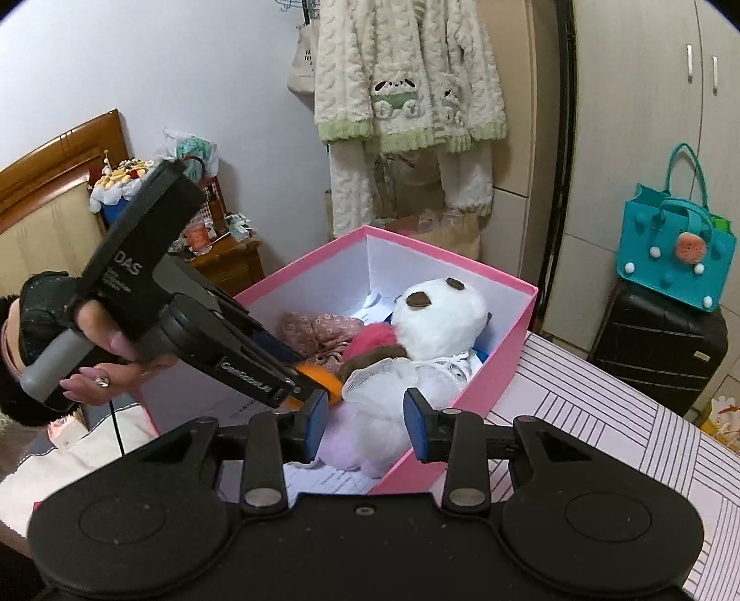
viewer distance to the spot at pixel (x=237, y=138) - 44.0 inches
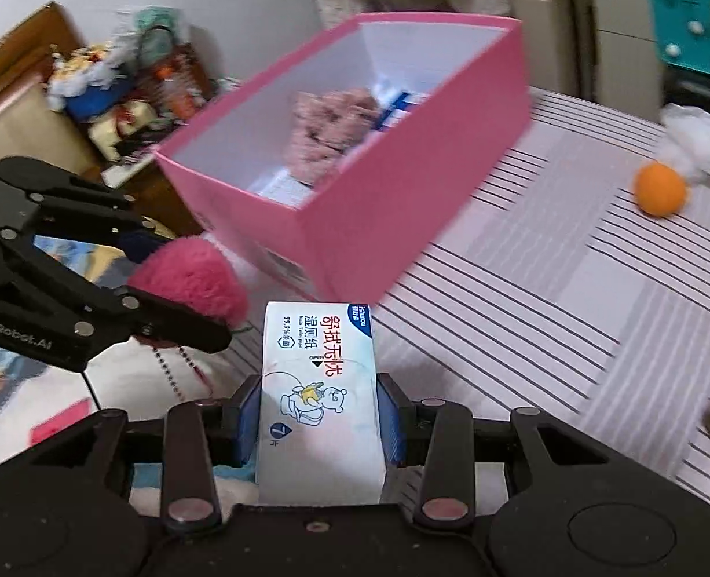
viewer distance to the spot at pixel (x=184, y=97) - 39.6 inches
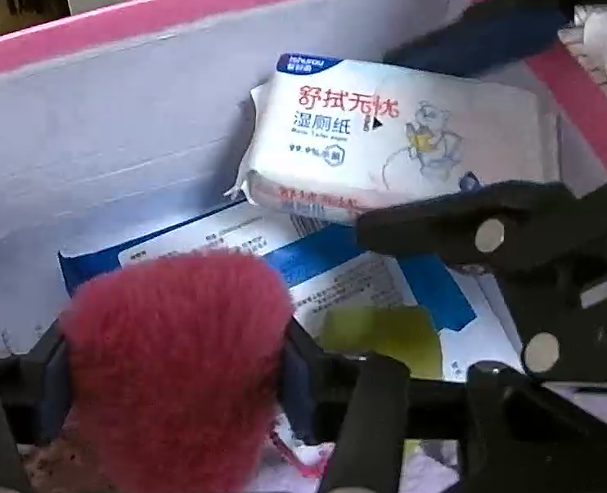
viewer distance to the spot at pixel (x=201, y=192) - 8.7 inches
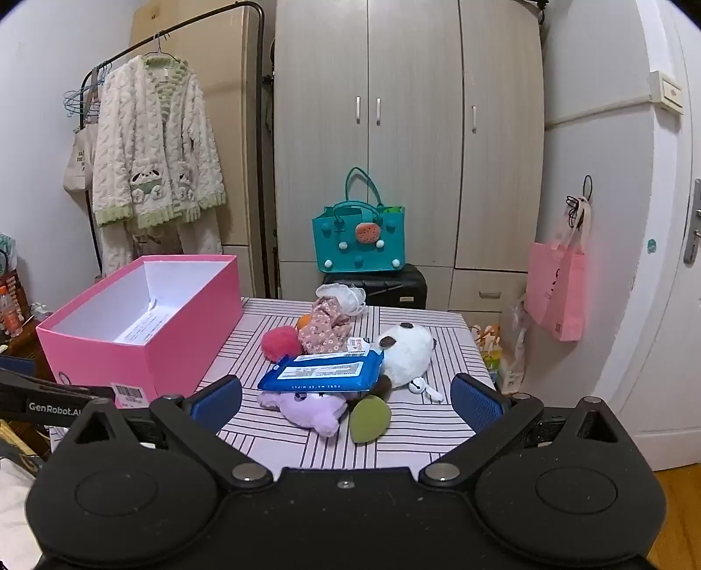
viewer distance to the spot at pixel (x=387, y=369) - 14.9 inches
